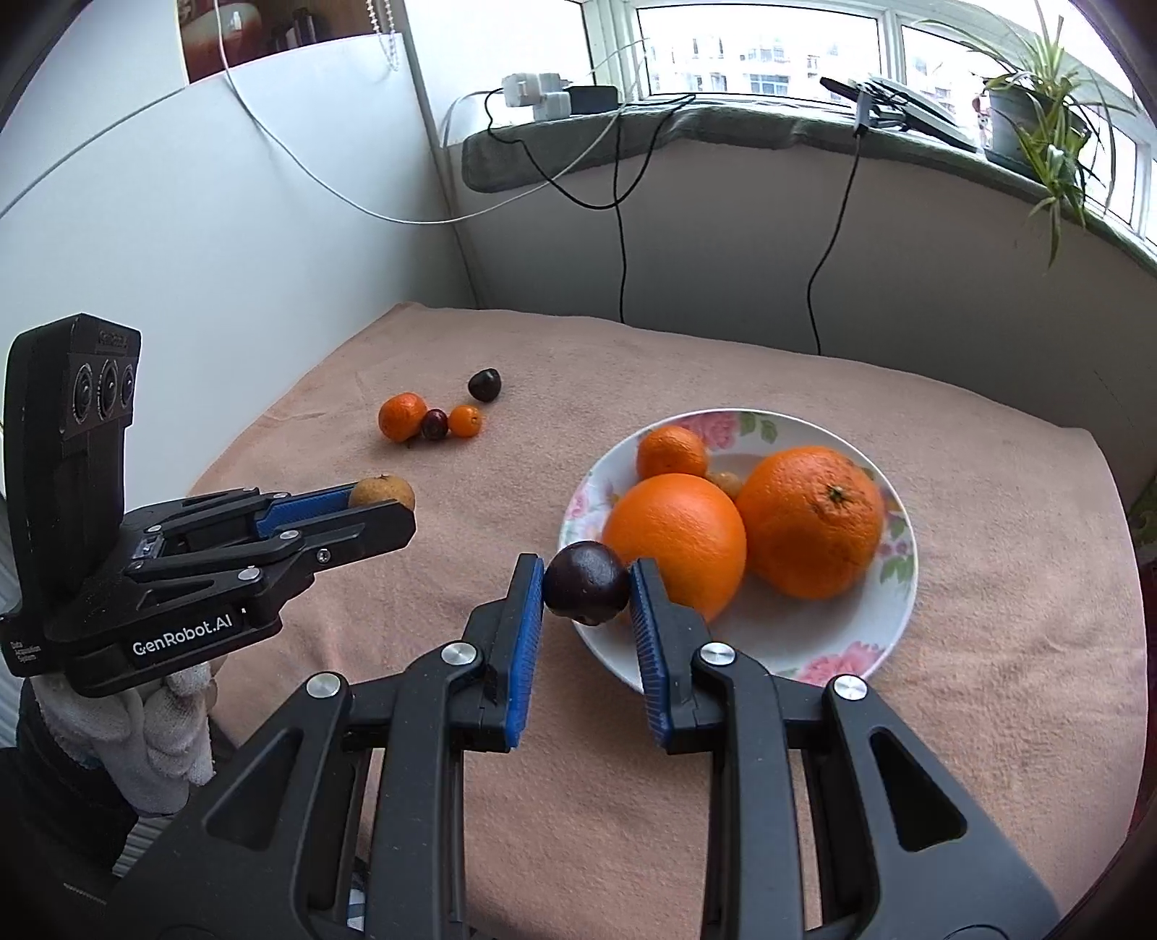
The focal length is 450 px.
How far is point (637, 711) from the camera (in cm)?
17.5
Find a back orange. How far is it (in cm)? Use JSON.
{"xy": [810, 521], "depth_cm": 16.7}
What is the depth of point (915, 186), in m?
0.280
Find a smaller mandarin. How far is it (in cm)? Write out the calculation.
Position in the image: (671, 453)
Endpoints: (637, 453), (707, 451)
Size in the image = sqrt((707 - 637)^2 + (453 - 451)^2) = 70 px
Physical size: about 3.6 cm
Distance = focal length * physical size / size in the image = 450 * 3.6 / 70 = 23.1 cm
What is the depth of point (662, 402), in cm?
32.3
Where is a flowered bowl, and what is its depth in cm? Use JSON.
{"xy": [854, 651], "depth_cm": 15.1}
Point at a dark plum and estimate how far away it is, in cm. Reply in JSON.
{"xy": [586, 584], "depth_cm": 11.4}
